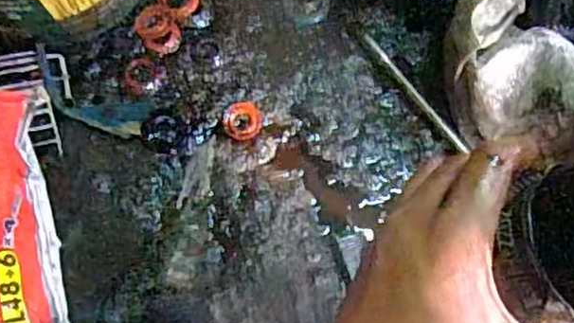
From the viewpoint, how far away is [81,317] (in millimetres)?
738

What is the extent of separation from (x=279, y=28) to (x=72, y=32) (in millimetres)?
262

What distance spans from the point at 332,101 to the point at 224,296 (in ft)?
0.90

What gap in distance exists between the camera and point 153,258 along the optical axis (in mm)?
774

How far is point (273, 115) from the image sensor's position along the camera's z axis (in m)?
0.84

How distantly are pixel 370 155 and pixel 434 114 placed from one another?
0.10 meters

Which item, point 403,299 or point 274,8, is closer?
point 403,299

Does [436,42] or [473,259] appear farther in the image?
[436,42]

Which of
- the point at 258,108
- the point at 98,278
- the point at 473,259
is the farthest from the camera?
the point at 258,108

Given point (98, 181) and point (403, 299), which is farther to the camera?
point (98, 181)

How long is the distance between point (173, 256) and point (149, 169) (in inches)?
4.51

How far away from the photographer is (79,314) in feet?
2.42

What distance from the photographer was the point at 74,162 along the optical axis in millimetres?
802

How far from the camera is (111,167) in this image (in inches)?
31.82

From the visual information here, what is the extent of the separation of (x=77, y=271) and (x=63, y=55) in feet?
0.89

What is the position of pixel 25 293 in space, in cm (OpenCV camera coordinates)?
(-23.7, 11.8, 62.0)

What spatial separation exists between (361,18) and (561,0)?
254 mm

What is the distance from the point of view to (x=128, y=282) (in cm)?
76.3

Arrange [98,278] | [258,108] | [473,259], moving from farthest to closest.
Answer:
[258,108] > [98,278] > [473,259]

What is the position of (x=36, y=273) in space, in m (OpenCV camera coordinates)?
(-0.233, 0.103, 0.637)

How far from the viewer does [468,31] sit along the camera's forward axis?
707 mm

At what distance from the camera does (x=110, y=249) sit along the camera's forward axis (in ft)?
2.53

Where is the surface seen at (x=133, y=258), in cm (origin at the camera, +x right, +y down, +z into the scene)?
(-17.5, 10.9, 77.3)
